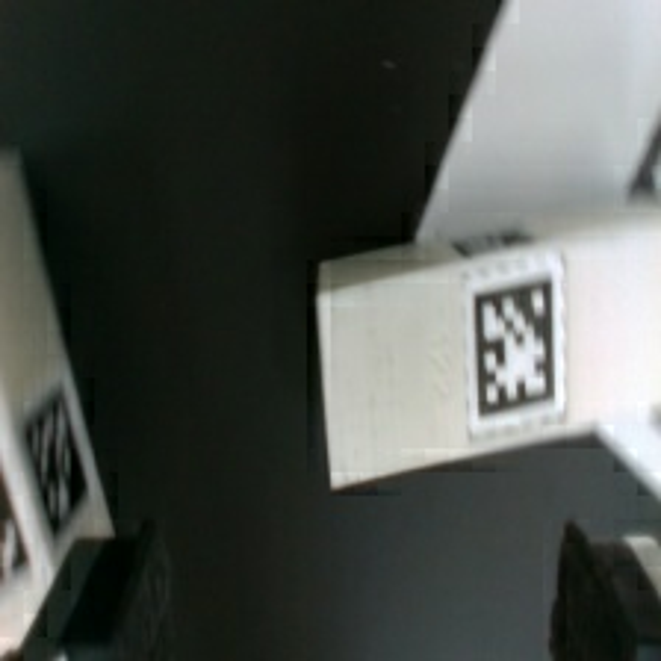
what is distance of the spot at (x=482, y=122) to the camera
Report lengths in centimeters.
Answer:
roughly 14cm
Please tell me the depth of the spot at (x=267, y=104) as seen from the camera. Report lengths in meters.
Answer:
roughly 0.14m
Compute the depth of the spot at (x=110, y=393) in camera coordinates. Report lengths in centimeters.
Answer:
roughly 15cm
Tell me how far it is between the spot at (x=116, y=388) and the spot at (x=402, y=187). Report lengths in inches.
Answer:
roughly 4in
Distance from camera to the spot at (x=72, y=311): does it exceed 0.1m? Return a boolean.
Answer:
true
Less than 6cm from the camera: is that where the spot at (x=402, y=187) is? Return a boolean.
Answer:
false
